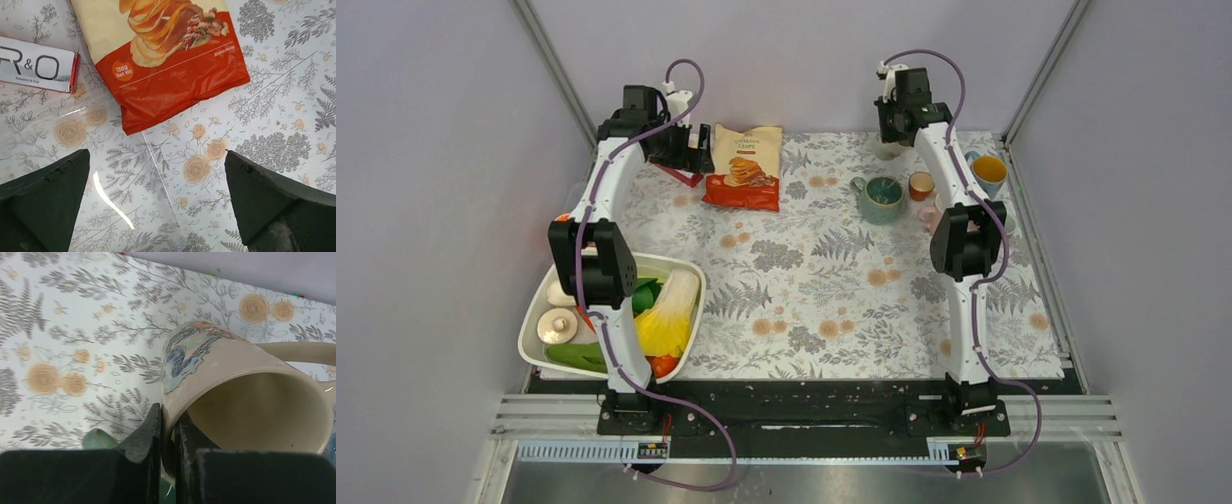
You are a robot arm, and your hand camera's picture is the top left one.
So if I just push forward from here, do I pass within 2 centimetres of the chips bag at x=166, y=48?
Nope.
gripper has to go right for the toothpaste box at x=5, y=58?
Nope.
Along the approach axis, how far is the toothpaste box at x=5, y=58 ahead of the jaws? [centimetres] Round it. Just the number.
13
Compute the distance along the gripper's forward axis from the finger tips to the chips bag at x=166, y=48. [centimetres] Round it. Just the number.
18
